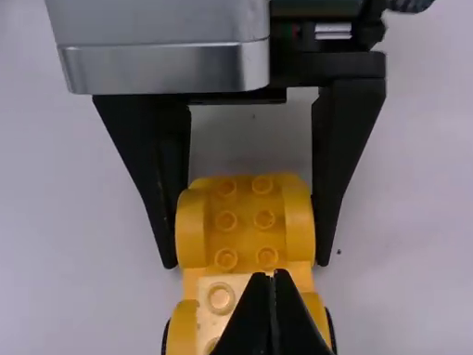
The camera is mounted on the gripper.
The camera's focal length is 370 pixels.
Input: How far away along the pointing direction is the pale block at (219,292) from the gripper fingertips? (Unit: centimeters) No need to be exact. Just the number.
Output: 3
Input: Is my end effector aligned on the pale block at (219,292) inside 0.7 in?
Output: No
